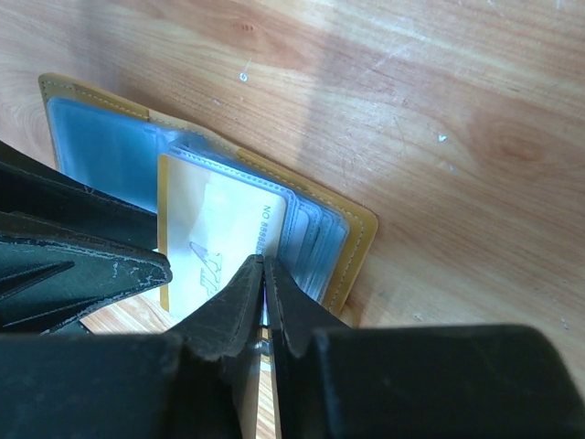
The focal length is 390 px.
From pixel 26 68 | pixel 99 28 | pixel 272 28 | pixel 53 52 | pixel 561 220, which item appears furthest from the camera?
pixel 26 68

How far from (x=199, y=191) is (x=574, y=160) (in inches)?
4.48

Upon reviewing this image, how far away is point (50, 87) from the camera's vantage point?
0.591 ft

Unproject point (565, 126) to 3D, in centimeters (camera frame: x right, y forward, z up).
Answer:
(6.3, 9.3, 2.1)

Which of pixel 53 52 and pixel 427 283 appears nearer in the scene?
pixel 427 283

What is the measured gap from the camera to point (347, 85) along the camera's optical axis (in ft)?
0.38

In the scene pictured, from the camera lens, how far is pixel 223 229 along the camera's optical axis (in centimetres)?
15.0

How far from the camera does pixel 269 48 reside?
125mm

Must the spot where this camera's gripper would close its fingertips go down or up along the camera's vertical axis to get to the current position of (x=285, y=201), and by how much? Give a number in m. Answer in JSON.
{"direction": "up", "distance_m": 0.023}

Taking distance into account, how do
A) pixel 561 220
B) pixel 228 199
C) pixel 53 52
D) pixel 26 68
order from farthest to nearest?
pixel 26 68
pixel 53 52
pixel 228 199
pixel 561 220

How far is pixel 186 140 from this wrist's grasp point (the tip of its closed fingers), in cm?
5.5

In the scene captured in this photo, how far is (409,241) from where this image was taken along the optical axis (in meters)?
0.13

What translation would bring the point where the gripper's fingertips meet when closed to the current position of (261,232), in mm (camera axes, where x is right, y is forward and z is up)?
(4, -5, 12)

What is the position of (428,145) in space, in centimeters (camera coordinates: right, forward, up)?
(3.8, 11.1, 2.1)

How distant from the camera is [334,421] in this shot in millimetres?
32

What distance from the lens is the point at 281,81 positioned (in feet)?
0.42

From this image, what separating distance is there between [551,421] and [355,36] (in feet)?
0.34

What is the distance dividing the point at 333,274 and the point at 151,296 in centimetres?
13.6

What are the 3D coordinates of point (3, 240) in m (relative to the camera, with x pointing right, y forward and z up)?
(-0.090, 0.116, -0.007)

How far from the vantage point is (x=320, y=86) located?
121 mm

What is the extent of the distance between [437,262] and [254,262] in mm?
58

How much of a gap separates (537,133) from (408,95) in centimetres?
3.2

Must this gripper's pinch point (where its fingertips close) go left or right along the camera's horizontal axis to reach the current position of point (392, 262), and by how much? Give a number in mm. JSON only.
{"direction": "right", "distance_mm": 48}

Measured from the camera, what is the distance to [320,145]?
0.426 ft

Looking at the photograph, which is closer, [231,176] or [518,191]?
[518,191]

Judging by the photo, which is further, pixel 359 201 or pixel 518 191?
pixel 359 201

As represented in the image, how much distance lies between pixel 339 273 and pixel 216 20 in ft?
0.32
